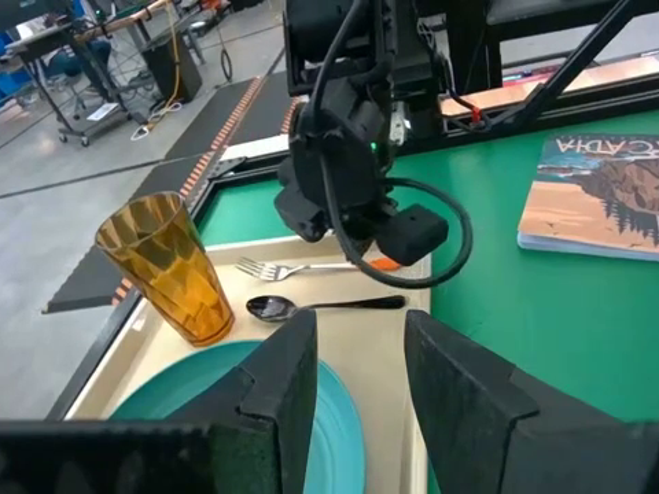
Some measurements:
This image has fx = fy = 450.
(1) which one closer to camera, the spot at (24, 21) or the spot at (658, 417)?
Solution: The spot at (658, 417) is in front.
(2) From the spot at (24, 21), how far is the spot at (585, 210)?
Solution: They're about 523.1 centimetres apart.
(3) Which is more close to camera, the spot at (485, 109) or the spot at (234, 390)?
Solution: The spot at (234, 390) is nearer the lens.
